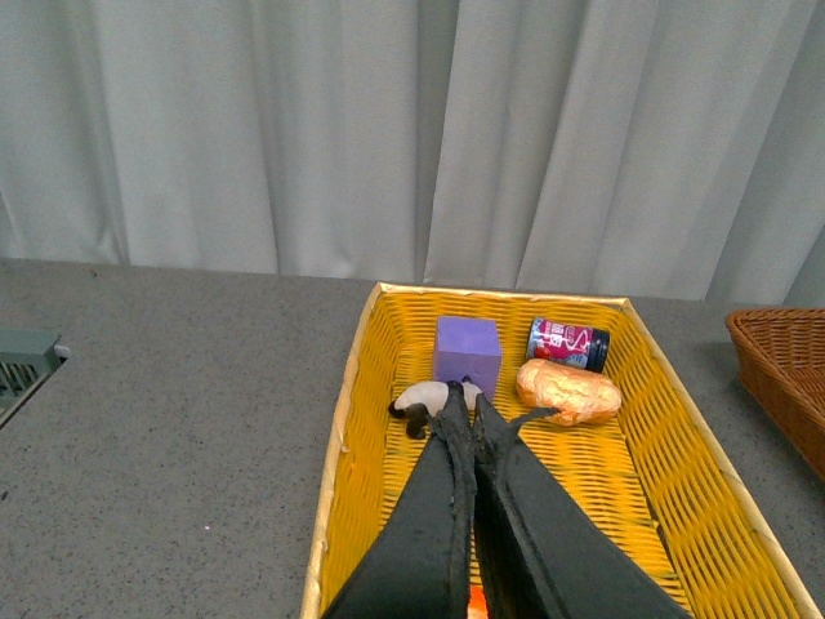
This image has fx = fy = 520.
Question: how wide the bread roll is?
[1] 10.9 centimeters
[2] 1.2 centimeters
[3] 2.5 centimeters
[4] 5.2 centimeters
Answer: 4

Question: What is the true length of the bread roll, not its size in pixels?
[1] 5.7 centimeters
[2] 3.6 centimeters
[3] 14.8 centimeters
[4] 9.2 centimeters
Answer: 4

